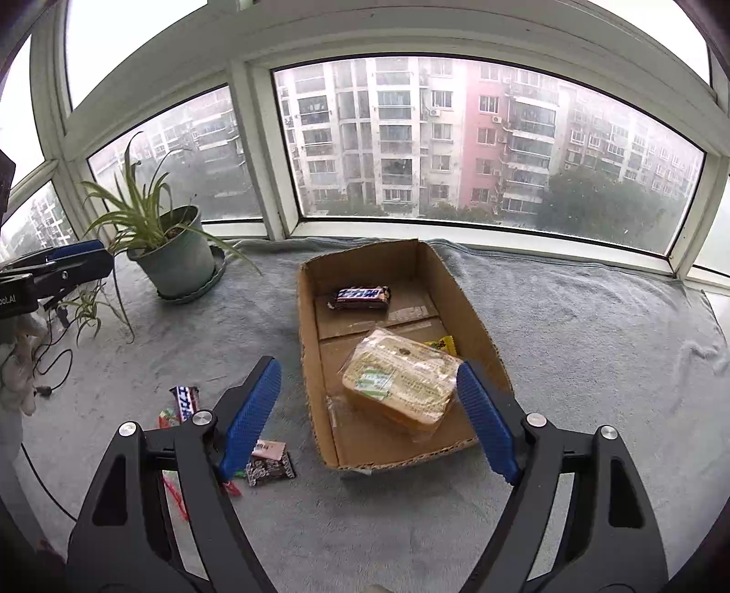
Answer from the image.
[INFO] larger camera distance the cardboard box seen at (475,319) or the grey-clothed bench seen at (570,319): The grey-clothed bench.
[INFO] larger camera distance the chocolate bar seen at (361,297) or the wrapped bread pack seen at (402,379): The chocolate bar.
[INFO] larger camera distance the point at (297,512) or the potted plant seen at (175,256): The potted plant seen at (175,256).
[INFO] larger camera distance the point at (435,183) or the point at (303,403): The point at (435,183).
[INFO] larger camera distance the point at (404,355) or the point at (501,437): The point at (404,355).
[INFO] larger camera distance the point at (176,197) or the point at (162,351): The point at (176,197).
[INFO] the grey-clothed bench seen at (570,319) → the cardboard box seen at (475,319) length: 18.6 centimetres.
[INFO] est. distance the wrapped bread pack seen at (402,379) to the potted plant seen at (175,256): 36.0 centimetres.
